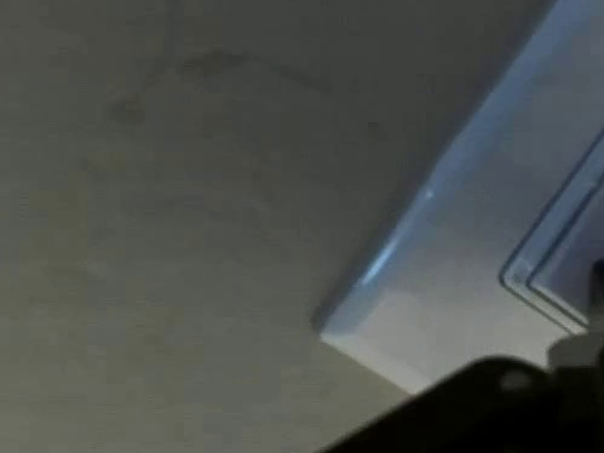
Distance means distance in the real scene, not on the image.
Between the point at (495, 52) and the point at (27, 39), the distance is 0.081 meters.
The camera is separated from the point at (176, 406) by 0.175 meters.
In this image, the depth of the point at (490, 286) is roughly 0.176 meters.
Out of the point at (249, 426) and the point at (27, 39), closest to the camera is the point at (27, 39).
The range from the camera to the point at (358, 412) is 0.182 meters.
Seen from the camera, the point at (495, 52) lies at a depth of 0.168 meters.
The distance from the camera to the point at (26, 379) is 0.169 meters.
